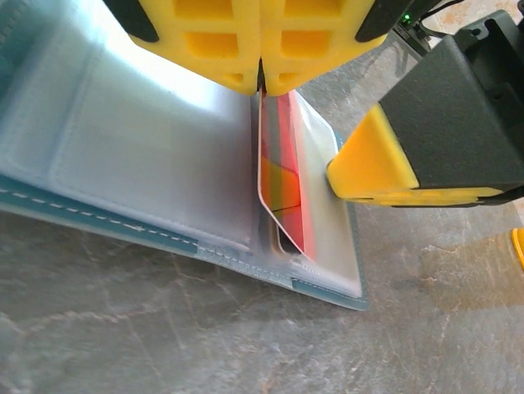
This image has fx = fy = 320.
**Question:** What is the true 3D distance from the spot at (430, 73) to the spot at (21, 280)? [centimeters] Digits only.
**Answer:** 14.1

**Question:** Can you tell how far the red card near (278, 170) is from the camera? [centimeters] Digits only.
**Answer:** 10.9

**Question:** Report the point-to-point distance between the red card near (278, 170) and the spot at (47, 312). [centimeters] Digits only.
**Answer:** 7.5

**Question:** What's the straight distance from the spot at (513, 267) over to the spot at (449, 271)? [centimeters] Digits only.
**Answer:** 18.1

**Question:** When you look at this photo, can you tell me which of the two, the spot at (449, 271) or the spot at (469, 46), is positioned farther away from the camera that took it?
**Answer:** spot at (449, 271)

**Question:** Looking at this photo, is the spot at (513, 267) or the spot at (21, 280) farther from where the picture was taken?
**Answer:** spot at (513, 267)

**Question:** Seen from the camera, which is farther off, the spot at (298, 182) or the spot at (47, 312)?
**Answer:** spot at (298, 182)

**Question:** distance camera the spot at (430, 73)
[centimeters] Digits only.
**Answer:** 11.5

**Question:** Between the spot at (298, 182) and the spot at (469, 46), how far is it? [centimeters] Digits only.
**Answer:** 8.4

